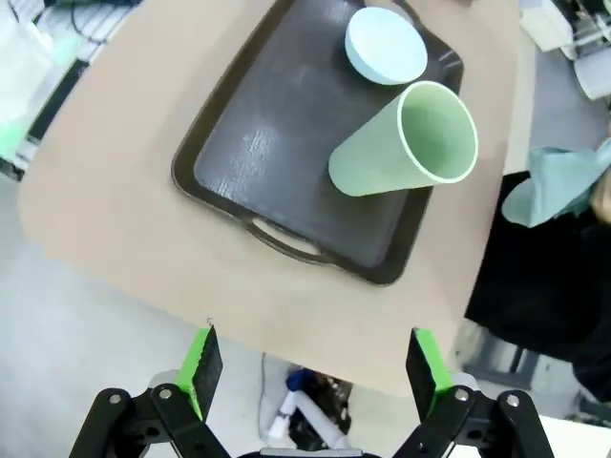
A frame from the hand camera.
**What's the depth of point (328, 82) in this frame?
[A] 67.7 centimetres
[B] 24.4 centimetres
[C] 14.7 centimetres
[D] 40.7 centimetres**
[D]

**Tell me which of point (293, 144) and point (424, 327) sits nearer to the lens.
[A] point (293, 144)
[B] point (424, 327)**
[A]

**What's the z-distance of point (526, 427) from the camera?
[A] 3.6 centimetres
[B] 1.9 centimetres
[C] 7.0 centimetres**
[C]

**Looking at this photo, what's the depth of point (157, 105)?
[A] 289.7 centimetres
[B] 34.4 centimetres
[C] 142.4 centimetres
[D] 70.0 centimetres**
[B]

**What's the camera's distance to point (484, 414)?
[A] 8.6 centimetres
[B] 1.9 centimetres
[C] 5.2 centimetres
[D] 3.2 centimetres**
[A]

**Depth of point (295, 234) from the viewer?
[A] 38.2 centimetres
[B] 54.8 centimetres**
[A]

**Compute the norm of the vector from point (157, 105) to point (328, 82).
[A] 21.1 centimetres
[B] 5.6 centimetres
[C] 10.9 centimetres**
[A]

